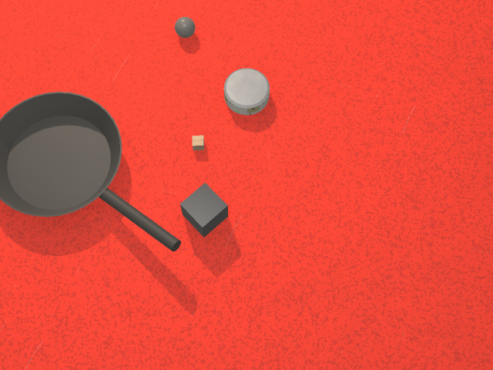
1. Is the gap between the camera and the can near x=246, y=91 smaller than 200 centimetres? (yes/no)
yes
2. Is the gap between the camera and the pan near x=64, y=159 smaller than 200 centimetres? (yes/no)
yes
3. Is the gap between the camera and the spot at pixel x=405, y=248 smaller than 300 centimetres? (yes/no)
yes
4. Is the gap between the camera and the spot at pixel x=97, y=122 smaller than 60 centimetres? (yes/no)
no
5. Is the gap between the camera and the ball near x=185, y=27 smaller than 170 centimetres? (yes/no)
yes
6. Is the gap between the camera and the spot at pixel x=26, y=114 smaller than 200 centimetres? (yes/no)
yes
7. distance camera the spot at pixel x=187, y=18
Answer in cm. Round it. Don't use digits.
one hundred twenty-seven centimetres
8. For this image, determine the depth of the block near x=198, y=142. Answer in cm. Round it. Don't use digits.
one hundred twenty centimetres
